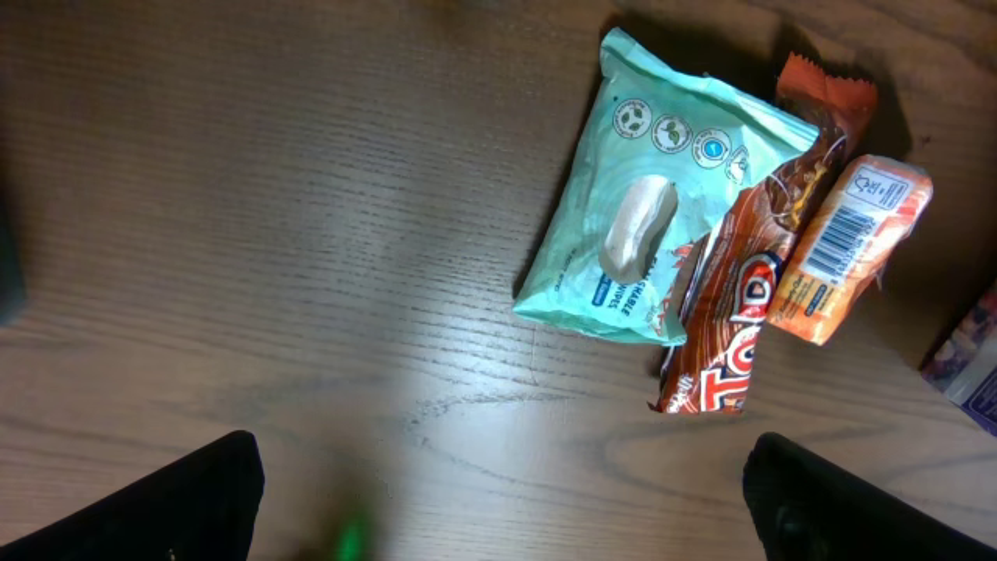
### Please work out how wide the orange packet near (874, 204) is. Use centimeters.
3.4 cm

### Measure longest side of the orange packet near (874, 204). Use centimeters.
7.9 cm

